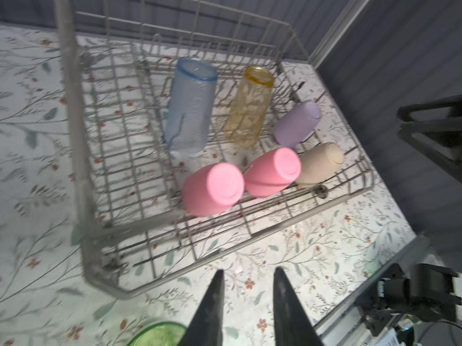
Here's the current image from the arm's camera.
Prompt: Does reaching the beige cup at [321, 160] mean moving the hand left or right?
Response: Right

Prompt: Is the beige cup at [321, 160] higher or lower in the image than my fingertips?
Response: Higher

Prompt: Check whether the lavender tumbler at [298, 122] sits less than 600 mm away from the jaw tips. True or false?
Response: True

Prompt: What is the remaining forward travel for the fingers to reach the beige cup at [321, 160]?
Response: 32.0 cm

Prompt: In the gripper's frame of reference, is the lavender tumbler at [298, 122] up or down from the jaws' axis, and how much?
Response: 4.9 cm down

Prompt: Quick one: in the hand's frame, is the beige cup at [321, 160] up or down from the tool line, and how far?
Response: 10.2 cm down

